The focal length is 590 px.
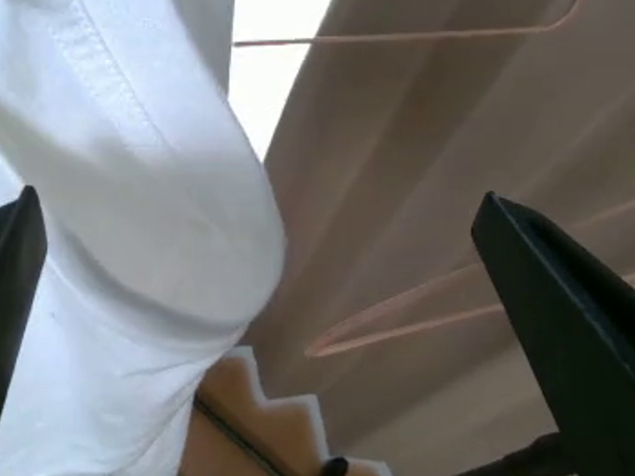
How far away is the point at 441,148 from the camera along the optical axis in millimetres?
664

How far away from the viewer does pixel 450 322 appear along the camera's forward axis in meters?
0.86

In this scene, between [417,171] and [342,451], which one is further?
[342,451]

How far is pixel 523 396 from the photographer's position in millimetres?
914

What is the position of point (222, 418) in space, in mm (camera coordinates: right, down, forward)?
(-197, 379, 1222)

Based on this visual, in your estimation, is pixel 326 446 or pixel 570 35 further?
pixel 326 446

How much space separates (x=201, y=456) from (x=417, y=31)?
91.9 cm

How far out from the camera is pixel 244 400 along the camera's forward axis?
4.145 ft

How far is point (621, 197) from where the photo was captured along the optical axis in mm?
599

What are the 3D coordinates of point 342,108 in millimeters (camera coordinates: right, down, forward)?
(28, -153, 718)

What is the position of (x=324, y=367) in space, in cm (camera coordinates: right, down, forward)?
(1.1, 25.1, 116.0)

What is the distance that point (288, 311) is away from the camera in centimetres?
110.2

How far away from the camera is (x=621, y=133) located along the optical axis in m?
0.56

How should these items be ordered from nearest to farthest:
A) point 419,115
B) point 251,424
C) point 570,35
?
point 570,35 < point 419,115 < point 251,424

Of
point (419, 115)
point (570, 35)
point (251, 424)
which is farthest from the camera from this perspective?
point (251, 424)

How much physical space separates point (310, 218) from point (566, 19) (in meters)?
0.45

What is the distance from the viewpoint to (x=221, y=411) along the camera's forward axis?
1228 millimetres

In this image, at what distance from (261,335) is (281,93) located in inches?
25.33

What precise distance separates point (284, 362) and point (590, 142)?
0.73 meters

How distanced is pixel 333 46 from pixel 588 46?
245 mm

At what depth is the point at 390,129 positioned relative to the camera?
0.72 m

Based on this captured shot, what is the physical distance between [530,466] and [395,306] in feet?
1.15

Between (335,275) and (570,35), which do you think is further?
(335,275)
